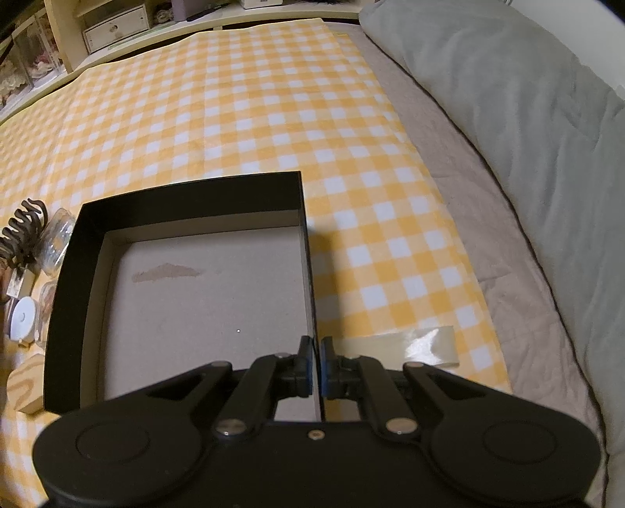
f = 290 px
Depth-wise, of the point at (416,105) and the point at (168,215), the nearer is the point at (168,215).
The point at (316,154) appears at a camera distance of 288mm.
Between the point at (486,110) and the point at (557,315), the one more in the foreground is the point at (557,315).
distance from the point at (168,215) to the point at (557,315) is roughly 397mm
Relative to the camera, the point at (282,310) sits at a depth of 221mm.
